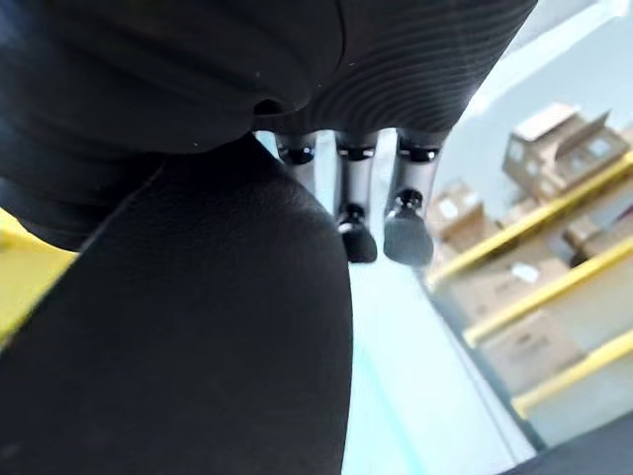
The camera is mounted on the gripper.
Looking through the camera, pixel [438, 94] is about 8 centimeters away.
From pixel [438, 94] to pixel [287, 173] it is 4 centimeters.
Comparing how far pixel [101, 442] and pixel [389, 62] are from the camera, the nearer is pixel [101, 442].
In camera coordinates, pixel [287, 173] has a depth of 8 centimeters.
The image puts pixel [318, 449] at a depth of 7 centimeters.
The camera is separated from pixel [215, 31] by 4 centimeters.
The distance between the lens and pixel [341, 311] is 8 centimeters.
